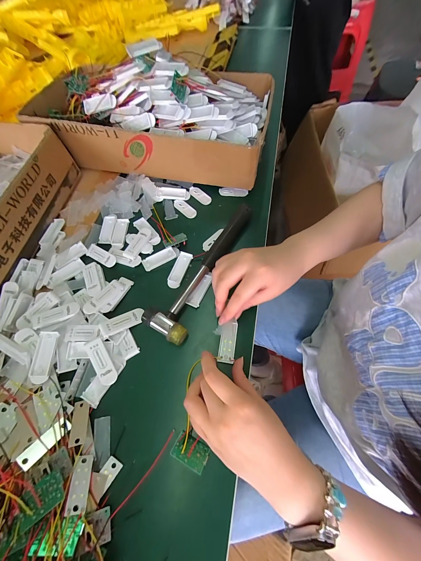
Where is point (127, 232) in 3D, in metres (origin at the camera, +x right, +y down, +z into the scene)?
(-0.135, -0.078, 0.369)

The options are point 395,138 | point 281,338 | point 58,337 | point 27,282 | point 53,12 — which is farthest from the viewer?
point 395,138

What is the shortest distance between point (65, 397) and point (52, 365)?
41 mm

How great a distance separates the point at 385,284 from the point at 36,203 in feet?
1.518

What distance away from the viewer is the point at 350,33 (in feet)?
4.656

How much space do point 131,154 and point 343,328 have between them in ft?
1.405

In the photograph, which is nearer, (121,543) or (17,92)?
(121,543)

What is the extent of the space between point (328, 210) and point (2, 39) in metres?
1.457

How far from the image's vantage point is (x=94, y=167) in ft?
1.390

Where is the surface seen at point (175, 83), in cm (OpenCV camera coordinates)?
(-5.0, -28.5, 32.8)

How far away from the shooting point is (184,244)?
0.352 metres

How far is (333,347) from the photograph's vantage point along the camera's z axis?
0.334 meters

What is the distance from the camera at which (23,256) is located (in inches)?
12.82

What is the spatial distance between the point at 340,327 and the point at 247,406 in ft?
0.678

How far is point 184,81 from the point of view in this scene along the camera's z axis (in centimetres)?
33.7

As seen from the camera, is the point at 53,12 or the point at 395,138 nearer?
the point at 53,12

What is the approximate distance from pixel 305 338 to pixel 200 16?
2.931 feet

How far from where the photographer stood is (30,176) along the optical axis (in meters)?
0.321

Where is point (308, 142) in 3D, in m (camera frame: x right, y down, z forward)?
(0.451, -0.630, 1.038)

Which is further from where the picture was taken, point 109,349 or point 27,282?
point 27,282

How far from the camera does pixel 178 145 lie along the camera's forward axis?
341mm

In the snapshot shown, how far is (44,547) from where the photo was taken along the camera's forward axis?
0.609ft

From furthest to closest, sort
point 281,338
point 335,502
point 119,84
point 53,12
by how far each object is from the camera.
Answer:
1. point 53,12
2. point 281,338
3. point 119,84
4. point 335,502
